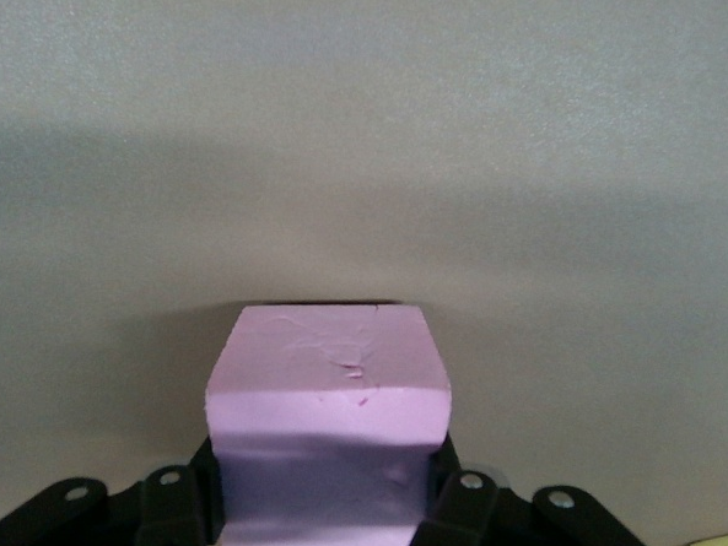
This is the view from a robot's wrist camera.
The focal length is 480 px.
> Where along the depth axis is the spot at 260,540, counting from the camera (inches)? Leave out the unit.
5
> At what distance from the camera does the spot at 386,322 appear (inches)? Leave out the unit.
6
> depth from camera for the spot at 529,185
I need it in inches. Leave out the unit.
7
> Along the viewing direction, how far away is the spot at 63,109 (inches)? Leave out the unit.
6
> camera to the spot at 659,293 distance pls
I need it in inches. Leave out the unit.
8
